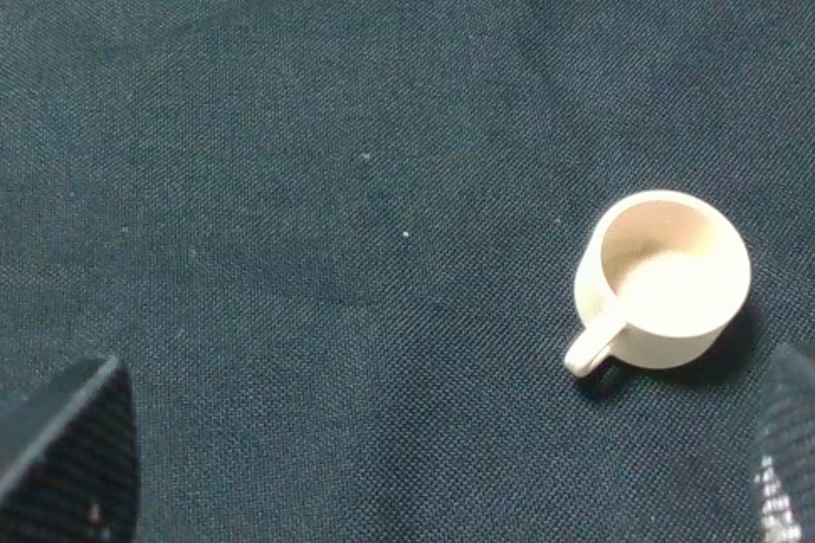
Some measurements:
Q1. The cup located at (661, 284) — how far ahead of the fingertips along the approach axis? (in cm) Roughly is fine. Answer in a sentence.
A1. The approach depth from the fingertips to the cup located at (661, 284) is about 23 centimeters.

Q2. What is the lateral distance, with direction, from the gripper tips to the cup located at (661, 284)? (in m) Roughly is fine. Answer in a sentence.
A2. With respect to the gripper tips, the lateral displacement of the cup located at (661, 284) is 0.09 meters right.

